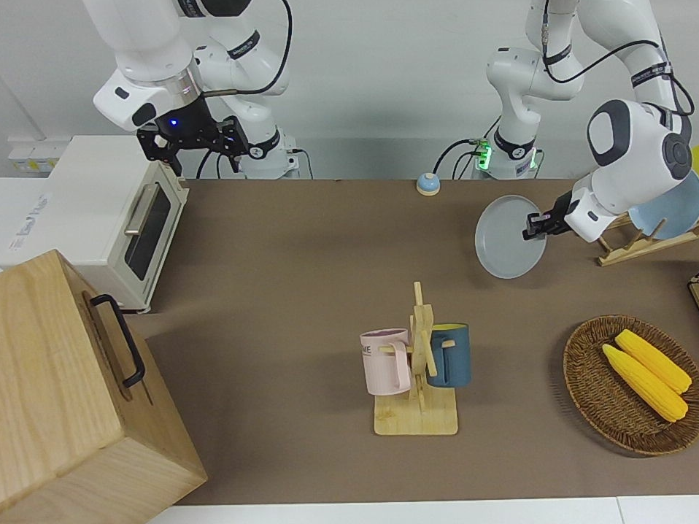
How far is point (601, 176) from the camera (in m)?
0.765
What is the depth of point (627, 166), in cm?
71.3
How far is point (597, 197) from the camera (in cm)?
77.1
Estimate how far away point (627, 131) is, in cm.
72.0
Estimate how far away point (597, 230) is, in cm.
78.6
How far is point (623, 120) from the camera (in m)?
0.724
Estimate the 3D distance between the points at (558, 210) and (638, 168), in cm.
17.8
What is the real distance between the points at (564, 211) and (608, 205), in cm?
9.1
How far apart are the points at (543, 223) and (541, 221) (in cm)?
0.6
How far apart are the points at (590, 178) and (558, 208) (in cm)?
8.7
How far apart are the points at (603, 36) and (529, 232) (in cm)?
37.3
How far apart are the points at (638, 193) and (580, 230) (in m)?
0.107
